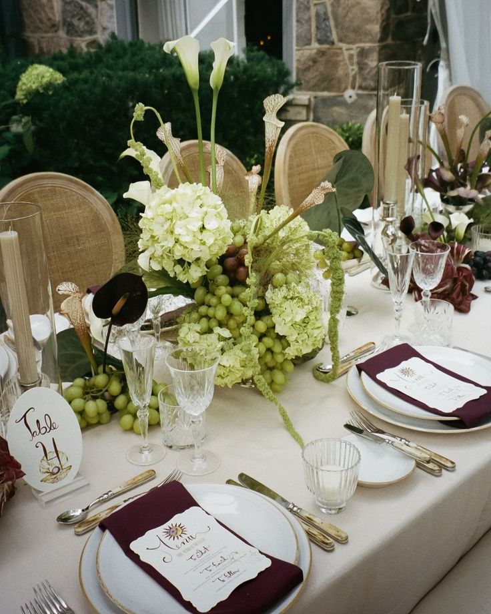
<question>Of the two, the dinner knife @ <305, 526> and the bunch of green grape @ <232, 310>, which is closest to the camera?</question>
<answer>The dinner knife</answer>
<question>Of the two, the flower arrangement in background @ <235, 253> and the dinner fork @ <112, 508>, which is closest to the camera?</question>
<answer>The dinner fork</answer>
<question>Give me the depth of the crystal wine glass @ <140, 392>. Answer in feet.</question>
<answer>Approximately 5.4 feet</answer>
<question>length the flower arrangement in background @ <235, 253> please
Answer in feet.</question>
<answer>Approximately 2.4 feet</answer>
